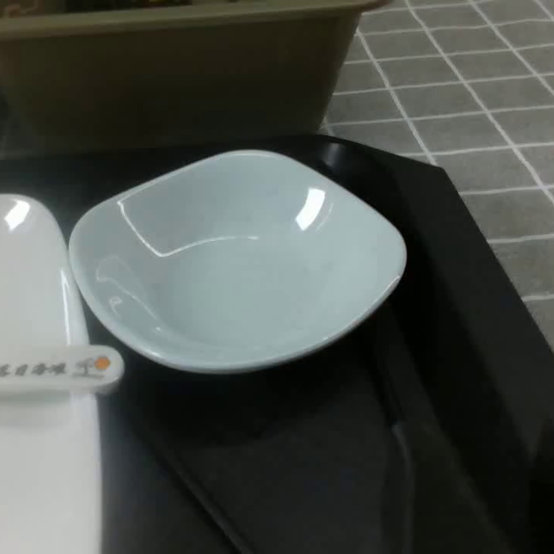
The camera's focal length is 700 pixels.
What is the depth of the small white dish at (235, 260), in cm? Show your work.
True size ~ 12.7 cm
Edges: (98, 317), (374, 210)
Size in pixels = sqrt((374 - 98)**2 + (317 - 210)**2) = 296 px
Depth = focal length * true size / size in pixels = 700 * 12.7 / 296 = 30.0 cm
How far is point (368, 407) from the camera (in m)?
0.257
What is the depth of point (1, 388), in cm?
26.6
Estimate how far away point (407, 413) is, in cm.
25.2
